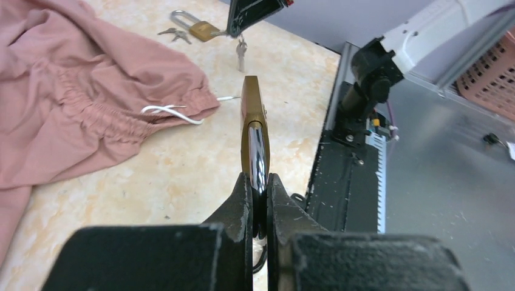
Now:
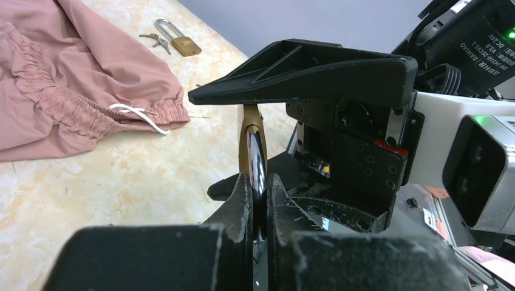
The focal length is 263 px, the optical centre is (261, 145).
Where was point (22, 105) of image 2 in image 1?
[71, 128]
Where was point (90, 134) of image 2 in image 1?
[131, 140]
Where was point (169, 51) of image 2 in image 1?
[189, 40]
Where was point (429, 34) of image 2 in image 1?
out of view
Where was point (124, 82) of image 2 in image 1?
[151, 84]
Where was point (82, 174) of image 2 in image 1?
[134, 176]
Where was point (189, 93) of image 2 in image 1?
moved
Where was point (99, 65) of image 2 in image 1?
[127, 74]
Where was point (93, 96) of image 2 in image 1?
[127, 104]
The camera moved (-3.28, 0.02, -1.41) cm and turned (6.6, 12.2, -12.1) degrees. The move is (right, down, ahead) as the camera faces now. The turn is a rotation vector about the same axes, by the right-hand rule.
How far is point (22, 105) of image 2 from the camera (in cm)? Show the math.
Match in image 1: (71, 128)
Lens distortion: small
Corrected for the turn = (71, 128) rotated by (-6.6, -12.2, 12.1) degrees = (-21, 104)
Parallax in x = -21 - 22 = -43 px
Pixels from centre = -21 - 261 = -282 px
Depth = (focal length * move right - pixels from centre * move ahead) / parallax = (263 * (-3.28) - (-282) * (-1.41)) / (-43) = (-862.64 - 397.62) / (-43) = -1260.26 / (-43) = 29.3 cm
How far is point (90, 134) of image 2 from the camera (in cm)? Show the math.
Match in image 1: (131, 140)
Lens distortion: small
Corrected for the turn = (131, 140) rotated by (-6.6, -12.2, 12.1) degrees = (54, 134)
Parallax in x = 54 - 90 = -36 px
Pixels from centre = 54 - 261 = -207 px
Depth = (focal length * move right - pixels from centre * move ahead) / parallax = (263 * (-3.28) - (-207) * (-1.41)) / (-36) = (-862.64 - 291.87) / (-36) = -1154.51 / (-36) = 32.1 cm
